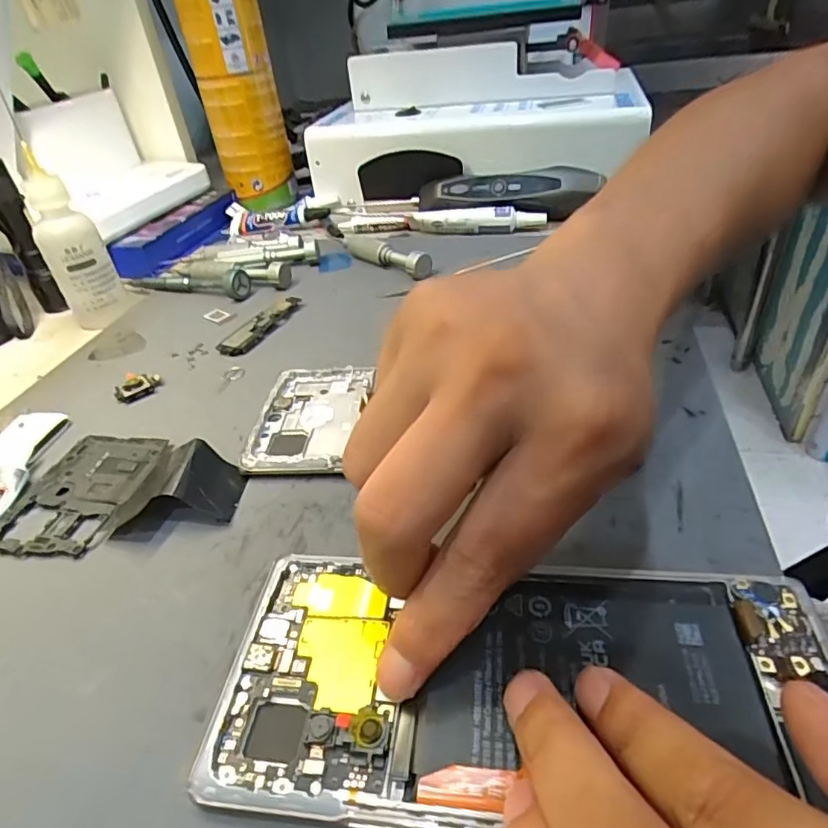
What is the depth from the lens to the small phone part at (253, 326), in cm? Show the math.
Edge pixels: (224, 355), (299, 297)
Actual span across the view ≈ 5.7 cm
Apparent span = sqrt((299 - 224)^2 + (355 - 297)^2) = 95 px
Focal length ≈ 550 px
Distance from the camera = focal length * actual span / apparent span = 550 * 5.7 / 95 = 33.0 cm
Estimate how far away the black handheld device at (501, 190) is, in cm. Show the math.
Edge pixels: (419, 193), (597, 193)
Actual span across the view ≈ 13.9 cm
Apparent span = 597 - 419 = 178 px
Distance from the camera = focal length * actual span / apparent span = 550 * 13.9 / 178 = 42.9 cm
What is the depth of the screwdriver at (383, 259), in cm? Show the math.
Edge pixels: (343, 244), (432, 270)
Actual span across the view ≈ 6.5 cm
Apparent span = sqrt((432 - 343)^2 + (270 - 244)^2) = 93 px
Distance from the camera = focal length * actual span / apparent span = 550 * 6.5 / 93 = 38.4 cm
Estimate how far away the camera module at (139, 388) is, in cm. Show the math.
Edge pixels: (114, 396), (160, 375)
Actual span across the view ≈ 2.6 cm
Apparent span = sqrt((160 - 114)^2 + (396 - 375)^2) = 51 px
Distance from the camera = focal length * actual span / apparent span = 550 * 2.6 / 51 = 28.0 cm
